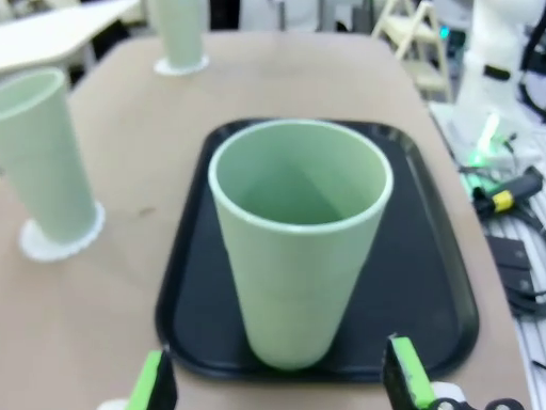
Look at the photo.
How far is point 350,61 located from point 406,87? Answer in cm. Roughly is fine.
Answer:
13
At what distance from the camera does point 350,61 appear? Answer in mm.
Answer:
687
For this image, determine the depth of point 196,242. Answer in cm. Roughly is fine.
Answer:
36
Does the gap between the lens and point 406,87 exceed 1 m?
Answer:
No
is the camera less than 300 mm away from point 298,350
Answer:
Yes
